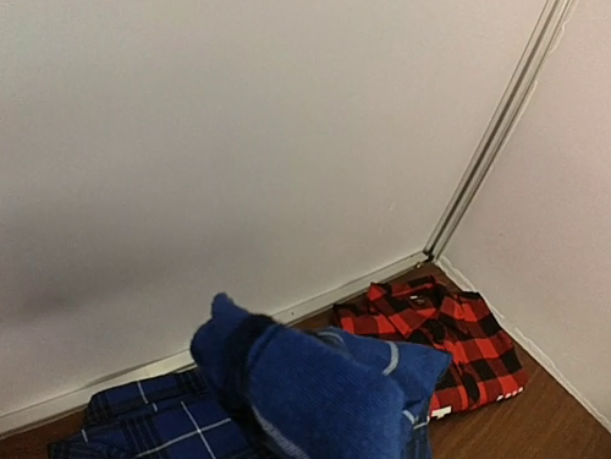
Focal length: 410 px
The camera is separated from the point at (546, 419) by 0.53 meters.
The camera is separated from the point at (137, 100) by 0.28 meters.
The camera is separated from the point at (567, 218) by 0.60 meters.
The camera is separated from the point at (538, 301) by 0.67 meters.
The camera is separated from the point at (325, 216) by 0.53 meters.
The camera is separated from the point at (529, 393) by 0.57 meters.
